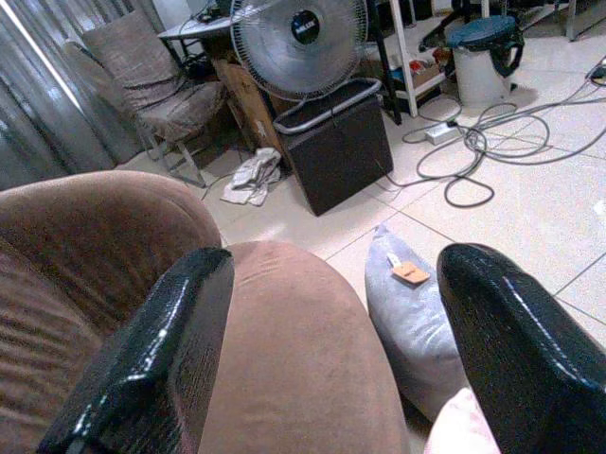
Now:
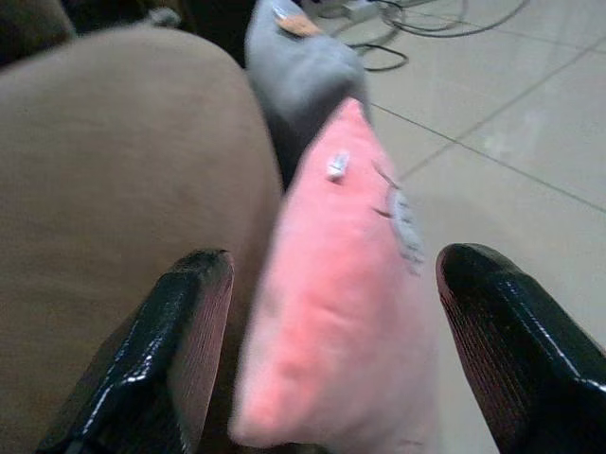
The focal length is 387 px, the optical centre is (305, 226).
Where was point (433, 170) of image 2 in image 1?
hidden
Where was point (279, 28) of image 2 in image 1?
[396, 276]
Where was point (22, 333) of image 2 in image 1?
out of view
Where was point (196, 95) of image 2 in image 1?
[345, 364]
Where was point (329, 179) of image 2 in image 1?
out of view
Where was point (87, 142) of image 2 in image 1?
[283, 431]
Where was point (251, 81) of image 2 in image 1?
[372, 303]
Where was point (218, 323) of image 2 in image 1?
on the gripper
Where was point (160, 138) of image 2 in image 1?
[330, 425]
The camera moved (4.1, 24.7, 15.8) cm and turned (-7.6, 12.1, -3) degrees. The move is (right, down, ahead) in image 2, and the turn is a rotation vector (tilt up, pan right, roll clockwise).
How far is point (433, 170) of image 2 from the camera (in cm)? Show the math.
Match in image 1: hidden, so can't triangulate
Estimated depth ≈ 82.3 cm
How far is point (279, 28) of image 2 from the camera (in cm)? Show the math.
Match in image 1: (396, 276)
Lens distortion: small
Corrected for the turn = (396, 276) rotated by (7.6, -12.1, 3) degrees = (311, 226)
Disparity in y = 226 - 28 = 198 px
Pixels from centre = 226 - 226 = 0 px
Depth = (focal length · move down - pixels from centre · move ahead) / disparity = (387 · 24.7 - 0 · 15.8) / 198 = (9558.9 - 0) / 198 = 9558.9 / 198 = 48.3 cm
